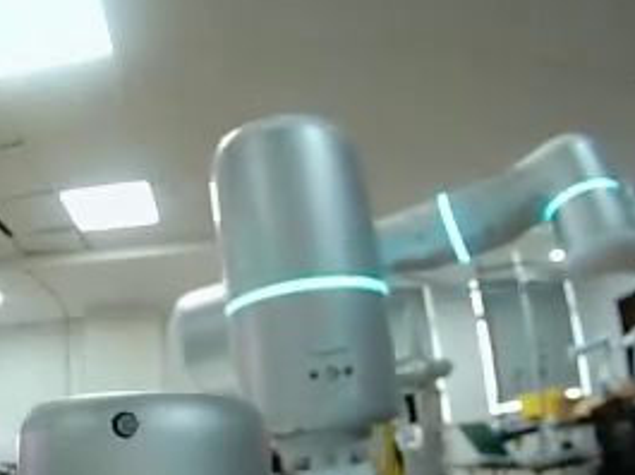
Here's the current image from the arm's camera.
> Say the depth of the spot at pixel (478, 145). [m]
3.453 m
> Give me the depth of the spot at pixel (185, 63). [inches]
90.4 in
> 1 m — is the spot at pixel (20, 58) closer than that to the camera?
no
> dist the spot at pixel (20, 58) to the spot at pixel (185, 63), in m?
0.776 m
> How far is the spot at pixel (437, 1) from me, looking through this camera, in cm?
219.2 cm
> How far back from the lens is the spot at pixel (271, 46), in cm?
232.5 cm
